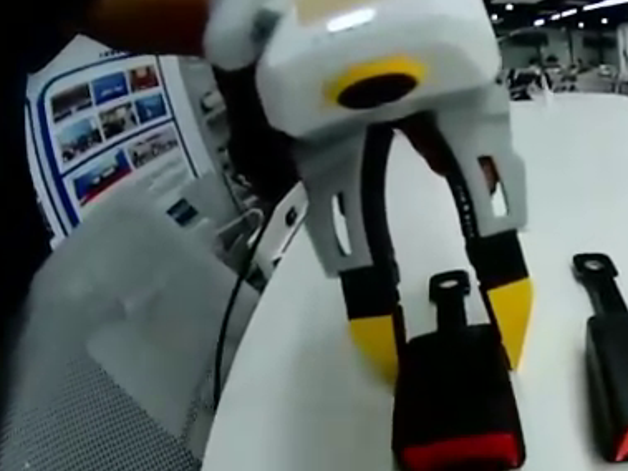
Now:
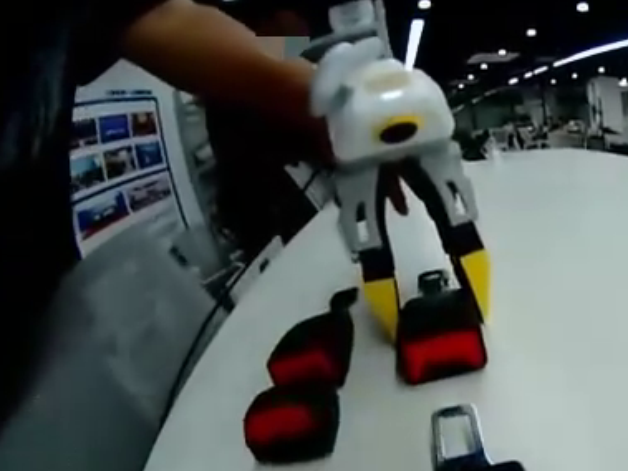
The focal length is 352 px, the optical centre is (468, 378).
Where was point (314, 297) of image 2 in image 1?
hidden
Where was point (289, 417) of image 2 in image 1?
out of view
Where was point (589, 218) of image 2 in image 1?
out of view
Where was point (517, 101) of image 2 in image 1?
[543, 43]
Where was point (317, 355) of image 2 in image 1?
[491, 440]
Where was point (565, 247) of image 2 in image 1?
out of view
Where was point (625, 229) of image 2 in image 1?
out of view
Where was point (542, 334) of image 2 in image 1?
out of view
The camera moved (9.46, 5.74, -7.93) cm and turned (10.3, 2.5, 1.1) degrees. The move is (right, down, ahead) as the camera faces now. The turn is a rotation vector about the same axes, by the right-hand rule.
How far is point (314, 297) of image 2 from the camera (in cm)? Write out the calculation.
Match in image 1: hidden, so can't triangulate
Depth by eye ≈ 34.3 cm
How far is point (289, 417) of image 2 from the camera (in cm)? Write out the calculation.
Match in image 1: out of view, so can't triangulate
Depth by eye ≈ 16.1 cm
